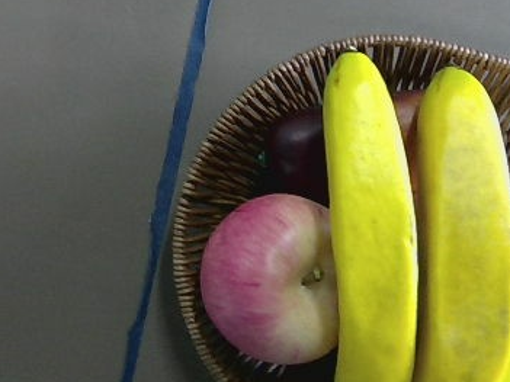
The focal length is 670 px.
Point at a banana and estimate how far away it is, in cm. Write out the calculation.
Position in the image: (372, 227)
Edges: (331, 241), (416, 237)
Apparent span = sqrt((416 - 331)^2 + (241 - 237)^2) = 85 px
Real span: about 3.7 cm
Depth = focal length * real span / apparent span = 670 * 3.7 / 85 = 29.2 cm
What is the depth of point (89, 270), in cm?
40.5
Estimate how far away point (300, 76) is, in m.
0.37
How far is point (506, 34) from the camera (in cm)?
41.1
